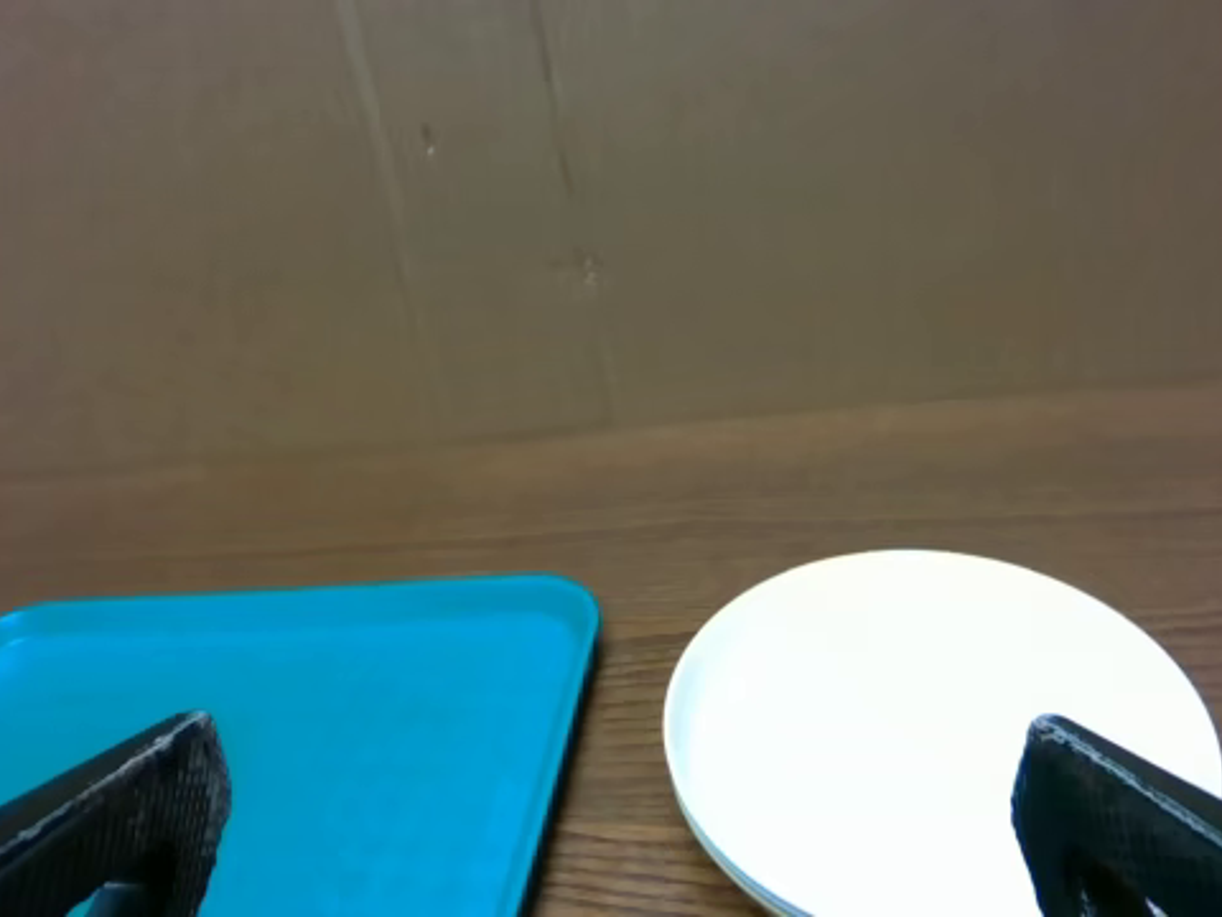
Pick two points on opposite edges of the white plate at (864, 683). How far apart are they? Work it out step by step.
True size ≈ 18.2 cm
Edges: (665, 729), (1215, 737)
Size in the image = sqrt((1215 - 665)^2 + (737 - 729)^2) = 550 px
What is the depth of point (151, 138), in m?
0.63
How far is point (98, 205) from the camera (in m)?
0.67
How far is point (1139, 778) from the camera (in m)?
0.07
